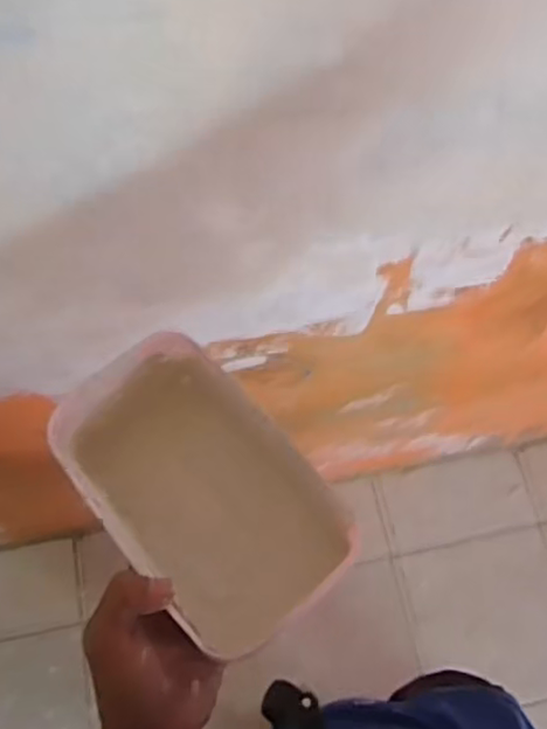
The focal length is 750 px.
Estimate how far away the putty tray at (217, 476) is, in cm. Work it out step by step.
Opposite edges: (105, 367), (297, 611)
Real span ≈ 19.2 cm
Span in the image = √((297 - 105)² + (611 - 367)²) = 310 px
Depth = focal length × real span / span in the image = 750 × 19.2 / 310 = 46.5 cm
